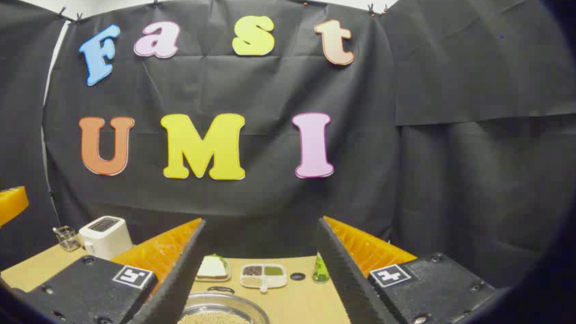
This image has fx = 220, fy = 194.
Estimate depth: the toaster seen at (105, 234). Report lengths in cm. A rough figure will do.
54 cm.

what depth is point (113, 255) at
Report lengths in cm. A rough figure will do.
55 cm.

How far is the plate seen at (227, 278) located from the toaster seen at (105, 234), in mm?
462 mm.

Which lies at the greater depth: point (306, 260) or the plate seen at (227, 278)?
Point (306, 260).

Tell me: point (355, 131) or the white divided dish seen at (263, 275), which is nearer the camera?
The white divided dish seen at (263, 275).

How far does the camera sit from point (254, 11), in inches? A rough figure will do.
34 in.

